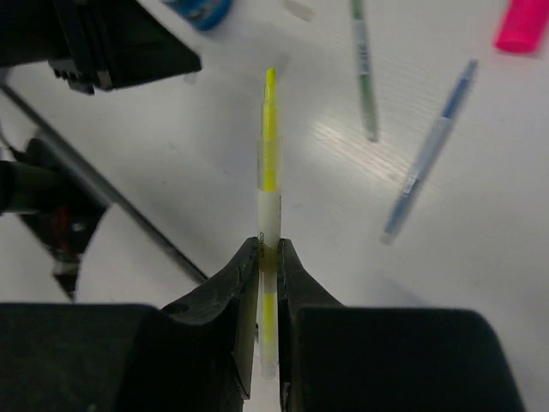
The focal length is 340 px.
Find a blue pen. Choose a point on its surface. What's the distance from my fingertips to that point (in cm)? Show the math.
Where the fingertips would meet: pixel (268, 246), depth: about 14.9 cm
Blue pen: pixel (441, 129), depth: about 24.5 cm
Ahead = object depth - fingertip depth = 24.5 - 14.9 = 9.6 cm
Right of the fingertips: about 12.3 cm
Down from the fingertips: about -7.3 cm
Total distance = sqrt(ahead^2 + right^2 + down^2) = sqrt(9.6^2 + 12.3^2 + (-7.3)^2) = 17.2 cm
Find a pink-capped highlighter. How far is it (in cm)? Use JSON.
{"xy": [525, 21], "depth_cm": 21.5}
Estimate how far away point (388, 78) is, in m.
0.266
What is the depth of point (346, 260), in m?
0.269
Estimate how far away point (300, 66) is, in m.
0.302
